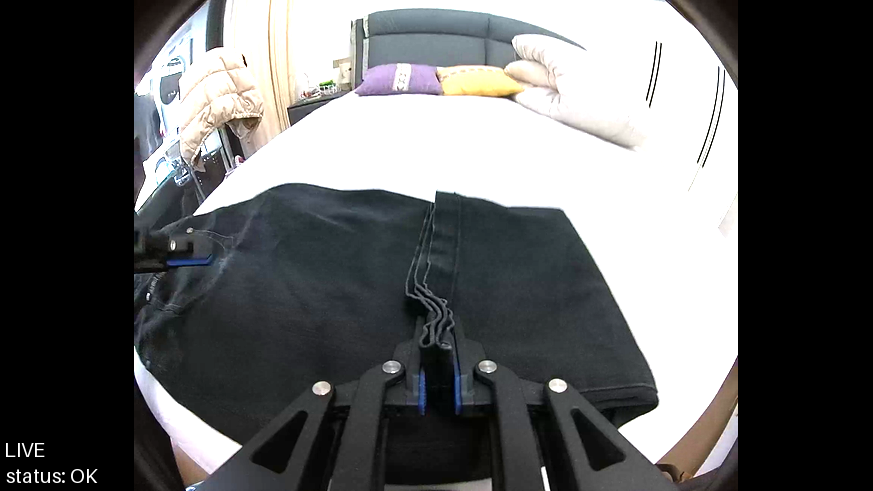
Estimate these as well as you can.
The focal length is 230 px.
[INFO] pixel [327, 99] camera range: 46 in
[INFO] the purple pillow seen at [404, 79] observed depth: 33 in
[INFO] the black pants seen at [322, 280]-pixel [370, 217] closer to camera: the black pants seen at [322, 280]
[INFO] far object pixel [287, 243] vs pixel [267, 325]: pixel [287, 243]
